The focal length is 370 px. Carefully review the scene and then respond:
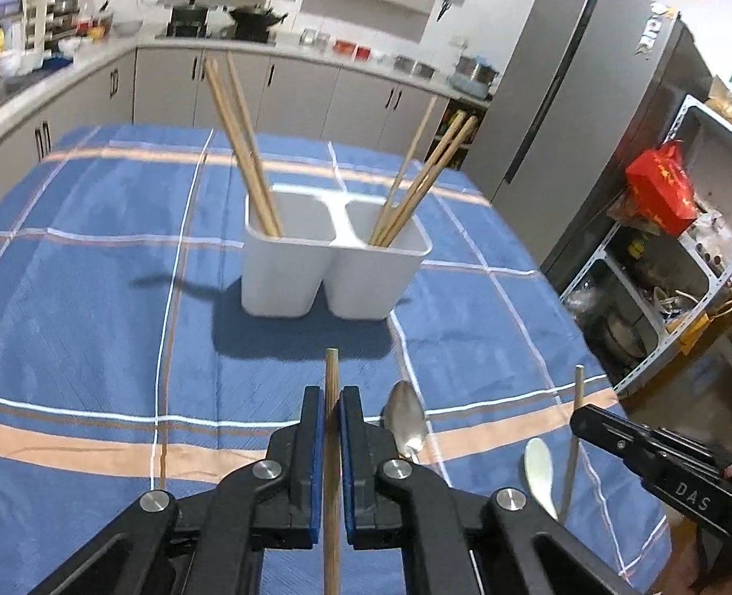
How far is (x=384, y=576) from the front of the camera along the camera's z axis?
0.194 m

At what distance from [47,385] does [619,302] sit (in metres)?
2.126

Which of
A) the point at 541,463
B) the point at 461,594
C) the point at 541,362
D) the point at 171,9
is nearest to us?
the point at 461,594

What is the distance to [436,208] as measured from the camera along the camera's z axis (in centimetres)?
58.8

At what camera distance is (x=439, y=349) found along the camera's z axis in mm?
362

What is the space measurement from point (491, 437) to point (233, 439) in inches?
8.80

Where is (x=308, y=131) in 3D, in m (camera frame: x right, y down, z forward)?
(-0.341, -1.041, 2.100)

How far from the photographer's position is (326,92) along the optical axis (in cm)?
192.6

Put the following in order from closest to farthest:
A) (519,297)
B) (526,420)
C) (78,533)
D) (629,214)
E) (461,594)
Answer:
(461,594) < (78,533) < (526,420) < (519,297) < (629,214)

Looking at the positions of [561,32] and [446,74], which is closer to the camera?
[561,32]

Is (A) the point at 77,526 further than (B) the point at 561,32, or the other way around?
(B) the point at 561,32

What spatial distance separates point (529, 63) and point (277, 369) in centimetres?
201.0

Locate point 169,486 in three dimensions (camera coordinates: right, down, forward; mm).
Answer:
(-126, 124, 189)

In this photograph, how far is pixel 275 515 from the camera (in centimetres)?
6.4

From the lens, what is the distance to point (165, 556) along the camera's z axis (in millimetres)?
47

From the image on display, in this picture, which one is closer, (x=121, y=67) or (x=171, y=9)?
(x=121, y=67)

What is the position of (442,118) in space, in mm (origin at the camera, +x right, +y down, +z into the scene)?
(538, -1216, 2239)

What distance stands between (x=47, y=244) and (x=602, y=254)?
193.8 cm

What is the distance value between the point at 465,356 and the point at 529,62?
188.5 centimetres

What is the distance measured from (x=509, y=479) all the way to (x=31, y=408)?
396 millimetres

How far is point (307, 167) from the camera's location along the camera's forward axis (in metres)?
0.548

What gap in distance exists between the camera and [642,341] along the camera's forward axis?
4.945ft

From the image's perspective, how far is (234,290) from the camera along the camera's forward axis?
12.85 inches
